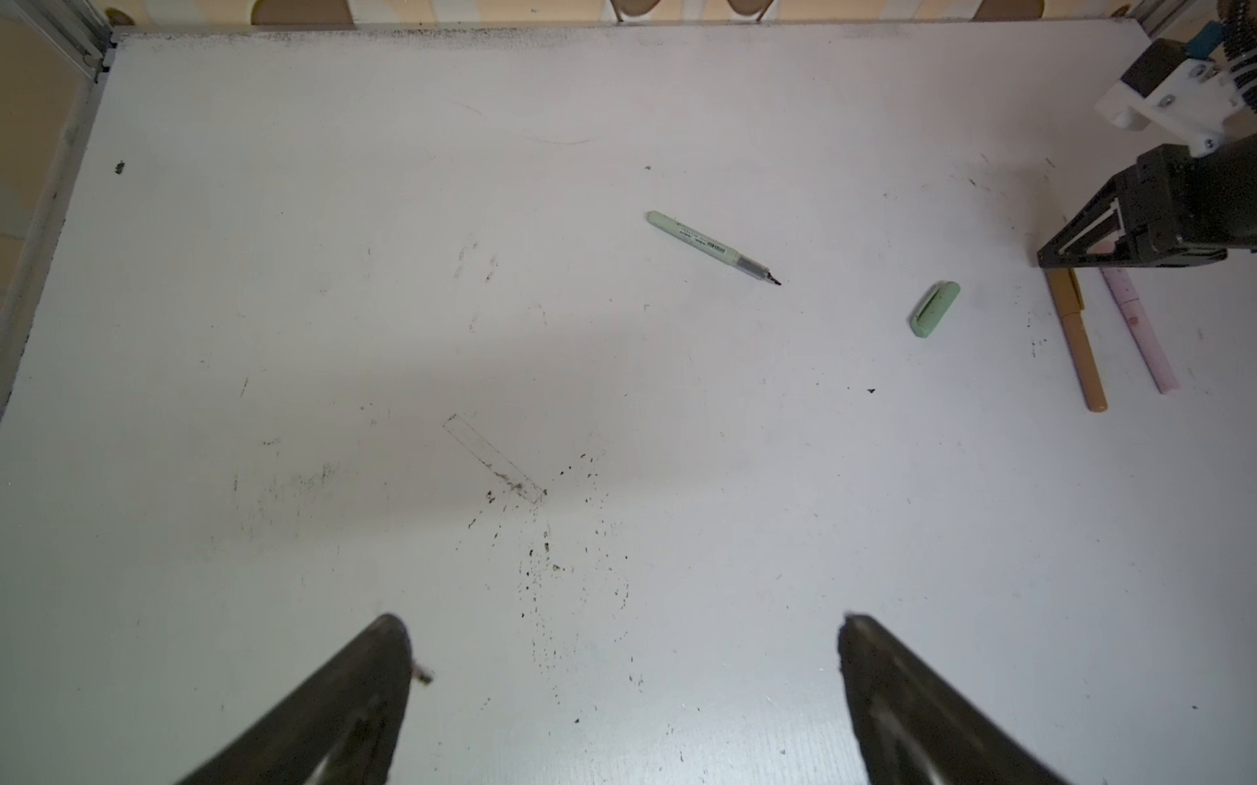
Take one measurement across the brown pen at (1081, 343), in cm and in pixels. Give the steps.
Real size ≈ 12.1 cm
Edges: (1058, 269), (1102, 411)
Size in pixels = √((1102 − 1058)² + (411 − 269)²) = 149 px
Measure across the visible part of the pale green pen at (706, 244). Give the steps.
Real size ≈ 12.3 cm
Edges: (647, 215), (779, 281)
Size in pixels = √((779 − 647)² + (281 − 215)²) = 148 px
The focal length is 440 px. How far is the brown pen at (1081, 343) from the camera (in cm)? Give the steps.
Depth = focal length × real size / size in pixels = 440 × 12.1 / 149 = 35.7 cm
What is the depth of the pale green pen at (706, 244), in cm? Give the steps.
Depth = focal length × real size / size in pixels = 440 × 12.3 / 148 = 36.6 cm
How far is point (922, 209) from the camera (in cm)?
40.3
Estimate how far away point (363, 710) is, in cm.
7.8
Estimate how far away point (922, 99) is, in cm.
45.4
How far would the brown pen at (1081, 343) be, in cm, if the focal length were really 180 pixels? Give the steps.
Depth = focal length × real size / size in pixels = 180 × 12.1 / 149 = 14.6 cm
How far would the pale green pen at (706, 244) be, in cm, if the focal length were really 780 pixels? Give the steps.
Depth = focal length × real size / size in pixels = 780 × 12.3 / 148 = 64.8 cm
